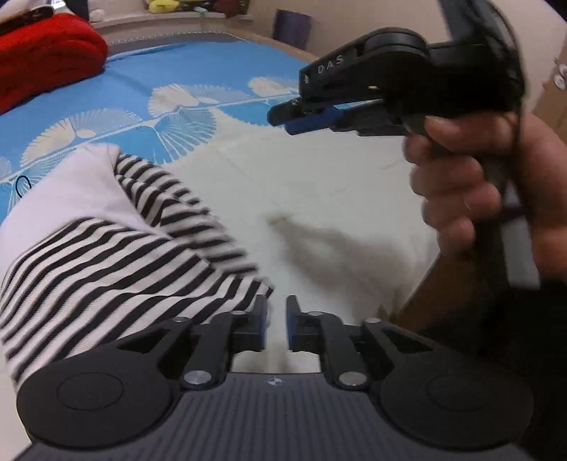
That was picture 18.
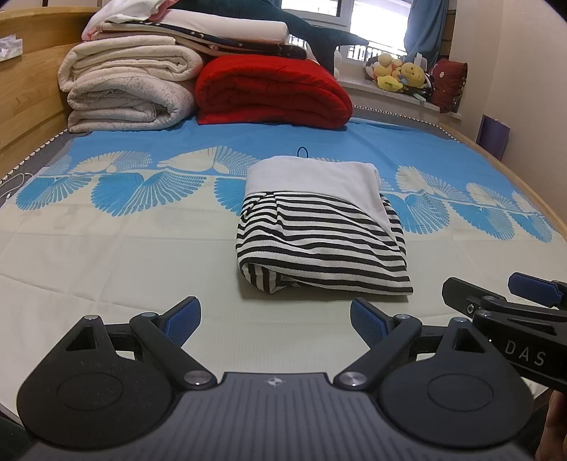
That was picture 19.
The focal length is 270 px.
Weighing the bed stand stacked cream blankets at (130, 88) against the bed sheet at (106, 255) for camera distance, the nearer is the bed sheet.
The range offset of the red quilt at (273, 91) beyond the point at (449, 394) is 0.755 meters.
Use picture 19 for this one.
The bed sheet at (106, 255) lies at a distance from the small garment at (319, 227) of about 0.327 meters.
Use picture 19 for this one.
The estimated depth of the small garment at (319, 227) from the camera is 0.347 meters.
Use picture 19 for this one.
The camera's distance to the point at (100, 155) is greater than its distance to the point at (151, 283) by 0.296 meters.
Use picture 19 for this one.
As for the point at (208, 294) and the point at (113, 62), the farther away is the point at (113, 62).
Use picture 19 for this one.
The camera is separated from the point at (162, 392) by 0.051 meters.
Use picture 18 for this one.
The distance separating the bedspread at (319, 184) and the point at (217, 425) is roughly 0.401 meters.
